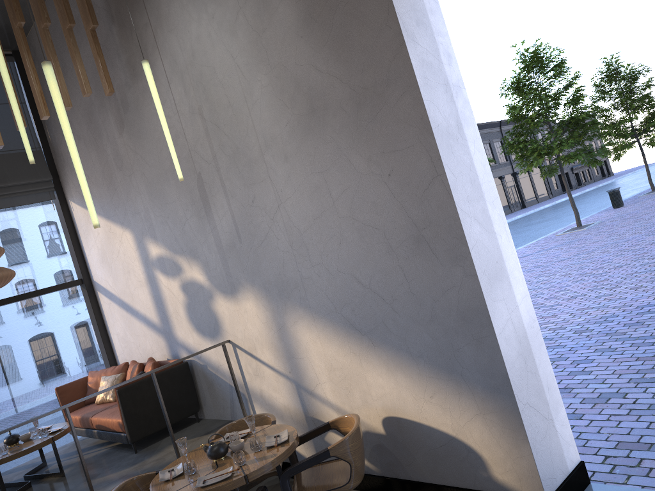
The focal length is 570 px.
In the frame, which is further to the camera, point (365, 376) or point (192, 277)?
point (192, 277)

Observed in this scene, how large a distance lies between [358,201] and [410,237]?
0.49 meters

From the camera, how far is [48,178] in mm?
7814

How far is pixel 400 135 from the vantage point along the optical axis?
3.59 m

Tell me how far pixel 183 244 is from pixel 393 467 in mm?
3048

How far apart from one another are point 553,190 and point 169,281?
53.4m

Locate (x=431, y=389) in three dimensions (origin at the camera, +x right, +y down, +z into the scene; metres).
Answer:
(0.71, 0.98, 3.87)

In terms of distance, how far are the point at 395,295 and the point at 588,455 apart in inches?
75.3

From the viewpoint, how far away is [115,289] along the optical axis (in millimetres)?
7426

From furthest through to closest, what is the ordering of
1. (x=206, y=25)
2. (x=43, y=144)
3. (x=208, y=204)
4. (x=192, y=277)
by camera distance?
(x=43, y=144)
(x=192, y=277)
(x=208, y=204)
(x=206, y=25)

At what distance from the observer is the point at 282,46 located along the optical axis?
417 cm

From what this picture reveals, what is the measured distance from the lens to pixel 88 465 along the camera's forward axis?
233 inches

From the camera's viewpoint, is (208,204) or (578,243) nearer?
(208,204)

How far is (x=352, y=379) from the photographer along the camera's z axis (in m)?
4.44

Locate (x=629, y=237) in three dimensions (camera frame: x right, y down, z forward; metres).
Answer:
(7.55, -0.20, 14.17)

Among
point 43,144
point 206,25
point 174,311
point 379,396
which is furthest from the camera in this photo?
point 43,144

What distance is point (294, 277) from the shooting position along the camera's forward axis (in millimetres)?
4673

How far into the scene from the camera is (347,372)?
446 cm

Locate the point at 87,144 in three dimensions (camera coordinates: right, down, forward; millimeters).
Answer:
(-2981, -1250, 7039)

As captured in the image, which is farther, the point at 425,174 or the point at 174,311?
the point at 174,311

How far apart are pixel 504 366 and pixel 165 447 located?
378 centimetres

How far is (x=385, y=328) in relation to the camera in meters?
4.06

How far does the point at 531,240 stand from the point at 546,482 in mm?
19658
